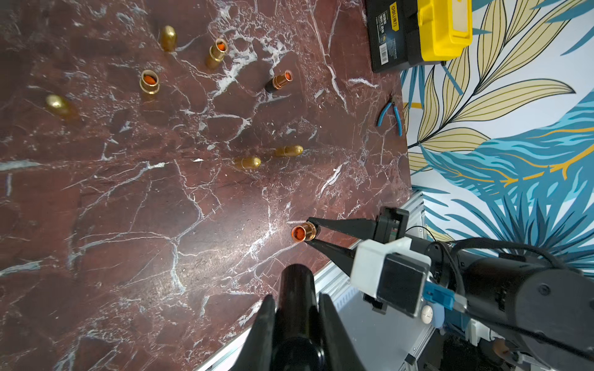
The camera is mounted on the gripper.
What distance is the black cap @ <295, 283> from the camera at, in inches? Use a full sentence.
The camera is separated from the black cap @ <295, 283> by 3.9 inches.
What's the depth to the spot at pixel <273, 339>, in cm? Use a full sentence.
From the viewpoint of this photo, the spot at pixel <273, 339> is 7.3 centimetres away.
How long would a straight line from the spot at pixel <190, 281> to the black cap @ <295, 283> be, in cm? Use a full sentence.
A string stretched from the spot at pixel <190, 281> to the black cap @ <295, 283> would measure 29.5 centimetres.
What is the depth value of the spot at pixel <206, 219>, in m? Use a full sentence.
Measured from the camera, the spot at pixel <206, 219> is 0.333 metres away.
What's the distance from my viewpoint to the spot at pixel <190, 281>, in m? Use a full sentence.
The distance between the lens and the spot at pixel <190, 281> is 0.324 metres.
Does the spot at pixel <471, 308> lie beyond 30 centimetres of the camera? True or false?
False.
